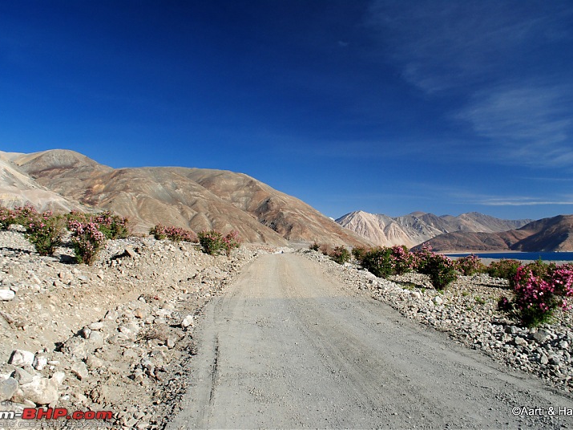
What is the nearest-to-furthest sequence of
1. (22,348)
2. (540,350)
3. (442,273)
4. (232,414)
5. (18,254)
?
(232,414) → (22,348) → (540,350) → (18,254) → (442,273)

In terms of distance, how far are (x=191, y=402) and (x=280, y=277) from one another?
13405 millimetres

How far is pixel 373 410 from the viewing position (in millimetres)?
4714

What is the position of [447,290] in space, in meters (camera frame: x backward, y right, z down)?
(-19.55, 9.92, 4.64)

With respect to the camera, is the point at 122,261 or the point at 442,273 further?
the point at 442,273

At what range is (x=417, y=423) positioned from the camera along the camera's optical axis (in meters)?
4.40

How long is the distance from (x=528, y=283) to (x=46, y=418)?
11.9 meters

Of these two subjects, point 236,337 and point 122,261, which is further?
point 122,261

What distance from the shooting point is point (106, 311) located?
8.46 meters

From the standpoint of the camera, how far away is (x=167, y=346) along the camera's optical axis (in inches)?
276

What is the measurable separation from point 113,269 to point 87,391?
7.73 m

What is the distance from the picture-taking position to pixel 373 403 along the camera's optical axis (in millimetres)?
4907

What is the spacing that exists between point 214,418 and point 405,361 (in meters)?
3.98

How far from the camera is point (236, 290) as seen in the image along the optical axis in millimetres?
13799

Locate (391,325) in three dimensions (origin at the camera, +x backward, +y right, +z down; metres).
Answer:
(-8.98, 2.98, 3.14)

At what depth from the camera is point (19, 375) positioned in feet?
14.2

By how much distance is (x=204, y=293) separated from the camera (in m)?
13.0

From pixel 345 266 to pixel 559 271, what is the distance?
15.7 meters

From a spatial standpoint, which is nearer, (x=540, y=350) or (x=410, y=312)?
(x=540, y=350)

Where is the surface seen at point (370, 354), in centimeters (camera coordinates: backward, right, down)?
(-683, 181, 301)

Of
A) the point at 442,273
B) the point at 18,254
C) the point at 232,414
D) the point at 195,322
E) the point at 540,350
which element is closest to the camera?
the point at 232,414

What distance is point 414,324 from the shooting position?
908 cm

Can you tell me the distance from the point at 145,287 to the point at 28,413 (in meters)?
7.81
